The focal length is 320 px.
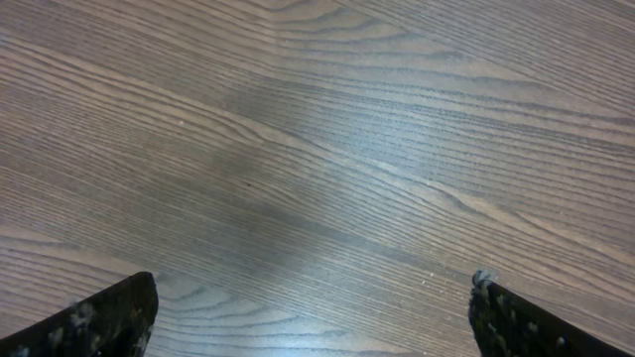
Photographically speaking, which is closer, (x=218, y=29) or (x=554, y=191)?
(x=218, y=29)

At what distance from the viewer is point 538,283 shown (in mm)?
314

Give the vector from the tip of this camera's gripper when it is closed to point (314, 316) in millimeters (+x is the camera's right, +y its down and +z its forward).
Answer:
(-3, 98, 213)

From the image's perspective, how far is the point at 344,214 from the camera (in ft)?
0.988

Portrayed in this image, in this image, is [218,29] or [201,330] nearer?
[218,29]

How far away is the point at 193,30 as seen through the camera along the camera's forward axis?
283mm

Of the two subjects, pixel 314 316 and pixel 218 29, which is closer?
pixel 218 29

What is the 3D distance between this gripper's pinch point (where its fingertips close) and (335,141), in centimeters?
21.2

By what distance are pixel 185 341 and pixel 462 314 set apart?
0.270 metres

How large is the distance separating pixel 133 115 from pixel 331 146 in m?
0.180

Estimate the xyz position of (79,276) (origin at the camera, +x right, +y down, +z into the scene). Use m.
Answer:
(-0.223, 0.091, 0.298)

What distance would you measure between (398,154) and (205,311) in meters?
0.234

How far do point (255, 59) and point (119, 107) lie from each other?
0.129 metres

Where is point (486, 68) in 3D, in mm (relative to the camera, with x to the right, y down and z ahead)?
(155, -102, 295)

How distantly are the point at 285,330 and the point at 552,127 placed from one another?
31.9 centimetres

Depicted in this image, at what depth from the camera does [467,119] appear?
0.298 metres

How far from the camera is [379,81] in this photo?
293 mm

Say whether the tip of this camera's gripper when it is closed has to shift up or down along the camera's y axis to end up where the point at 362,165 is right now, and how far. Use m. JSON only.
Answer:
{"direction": "up", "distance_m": 0.047}

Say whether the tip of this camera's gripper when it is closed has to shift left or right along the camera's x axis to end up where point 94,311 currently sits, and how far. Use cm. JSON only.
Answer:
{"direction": "left", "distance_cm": 4.8}

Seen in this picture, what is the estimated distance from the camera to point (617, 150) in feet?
1.003

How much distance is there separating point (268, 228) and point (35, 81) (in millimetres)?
244

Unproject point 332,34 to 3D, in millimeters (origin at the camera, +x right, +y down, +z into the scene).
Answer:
(13, -130, 288)

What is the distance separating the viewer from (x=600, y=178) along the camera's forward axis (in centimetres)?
30.7

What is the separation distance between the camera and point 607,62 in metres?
0.299

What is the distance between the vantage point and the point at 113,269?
0.979ft
